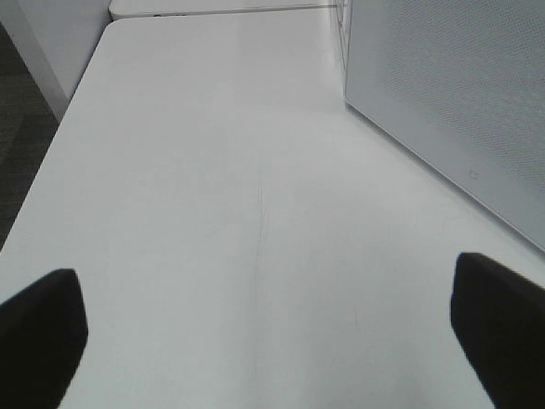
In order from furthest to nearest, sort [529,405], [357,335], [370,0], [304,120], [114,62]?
[114,62] > [304,120] > [370,0] > [357,335] > [529,405]

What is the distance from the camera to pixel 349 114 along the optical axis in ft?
1.775

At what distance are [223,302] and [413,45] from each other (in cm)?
28.1

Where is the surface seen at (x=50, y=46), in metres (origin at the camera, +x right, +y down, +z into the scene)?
(-0.271, -0.193, 0.556)

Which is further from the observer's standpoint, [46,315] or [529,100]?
[529,100]

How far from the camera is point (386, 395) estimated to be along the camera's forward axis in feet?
1.138

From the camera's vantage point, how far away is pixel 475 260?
113 mm

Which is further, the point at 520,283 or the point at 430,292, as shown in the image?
the point at 430,292

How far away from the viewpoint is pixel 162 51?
655mm

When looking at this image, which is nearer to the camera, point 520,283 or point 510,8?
point 520,283

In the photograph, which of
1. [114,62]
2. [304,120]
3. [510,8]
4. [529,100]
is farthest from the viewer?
[114,62]

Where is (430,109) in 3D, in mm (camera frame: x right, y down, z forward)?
(147, -89, 426)

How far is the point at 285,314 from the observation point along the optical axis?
1.287ft

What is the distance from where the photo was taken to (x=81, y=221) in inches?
18.55

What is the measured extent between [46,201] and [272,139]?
0.254 meters

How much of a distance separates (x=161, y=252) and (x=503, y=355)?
372 millimetres

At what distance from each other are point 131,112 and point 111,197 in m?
0.138

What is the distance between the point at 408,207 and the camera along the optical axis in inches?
17.75

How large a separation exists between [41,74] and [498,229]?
0.545 meters

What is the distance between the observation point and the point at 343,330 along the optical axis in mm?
380

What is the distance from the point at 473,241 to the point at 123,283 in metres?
0.320

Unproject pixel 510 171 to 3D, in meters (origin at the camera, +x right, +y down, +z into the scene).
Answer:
(0.199, -0.028, 0.388)

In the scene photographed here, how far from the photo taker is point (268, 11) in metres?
0.702
